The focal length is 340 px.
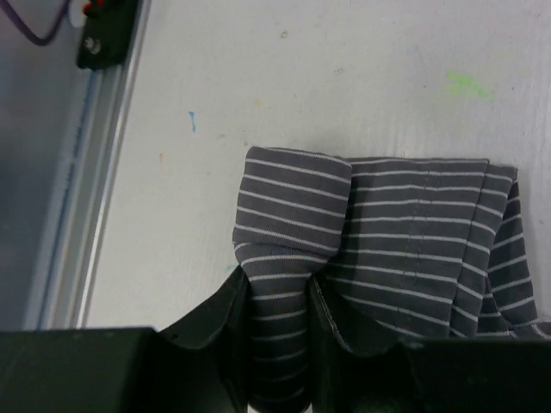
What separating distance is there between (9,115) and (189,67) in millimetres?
336

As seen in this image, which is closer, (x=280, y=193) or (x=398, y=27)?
(x=280, y=193)

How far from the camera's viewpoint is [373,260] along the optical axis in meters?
0.11

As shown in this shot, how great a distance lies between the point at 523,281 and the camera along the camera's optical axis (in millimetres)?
105

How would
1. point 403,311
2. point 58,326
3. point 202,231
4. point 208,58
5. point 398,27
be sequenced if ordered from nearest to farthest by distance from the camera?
1. point 403,311
2. point 398,27
3. point 202,231
4. point 208,58
5. point 58,326

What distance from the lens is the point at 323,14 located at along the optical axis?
178 mm

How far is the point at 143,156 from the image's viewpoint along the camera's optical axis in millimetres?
251

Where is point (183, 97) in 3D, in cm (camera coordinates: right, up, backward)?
(-6.9, 8.0, -23.5)

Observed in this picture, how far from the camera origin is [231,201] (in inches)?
7.65

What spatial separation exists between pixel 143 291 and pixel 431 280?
189mm

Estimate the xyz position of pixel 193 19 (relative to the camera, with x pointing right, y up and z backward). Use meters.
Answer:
(-0.065, 0.140, -0.244)

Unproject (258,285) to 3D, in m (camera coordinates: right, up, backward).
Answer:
(-0.008, -0.024, -0.111)

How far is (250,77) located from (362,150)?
0.09m

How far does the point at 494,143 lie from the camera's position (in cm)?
12.5

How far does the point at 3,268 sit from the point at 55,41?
0.25 m

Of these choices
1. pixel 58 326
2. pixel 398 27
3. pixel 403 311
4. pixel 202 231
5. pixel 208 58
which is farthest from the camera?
pixel 58 326

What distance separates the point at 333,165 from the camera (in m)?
0.12

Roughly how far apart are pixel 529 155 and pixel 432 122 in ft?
0.12

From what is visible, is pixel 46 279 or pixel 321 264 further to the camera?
pixel 46 279

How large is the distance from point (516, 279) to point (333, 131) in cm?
9.7

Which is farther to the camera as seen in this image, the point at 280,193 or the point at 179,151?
the point at 179,151

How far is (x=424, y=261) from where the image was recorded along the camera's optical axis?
0.348 ft

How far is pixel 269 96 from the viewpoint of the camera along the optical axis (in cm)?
19.1
